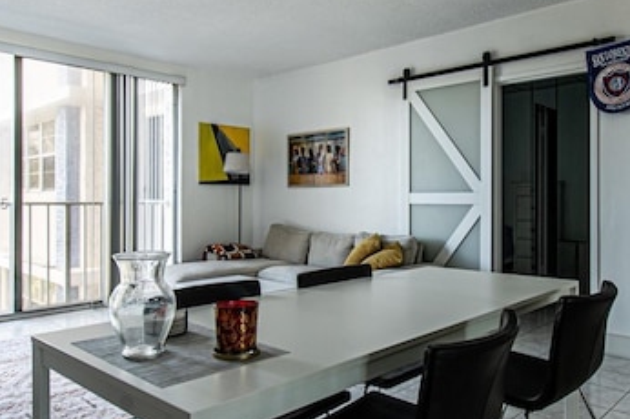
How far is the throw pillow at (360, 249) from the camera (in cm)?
457.0
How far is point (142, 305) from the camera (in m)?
1.28
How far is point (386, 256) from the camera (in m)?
4.32
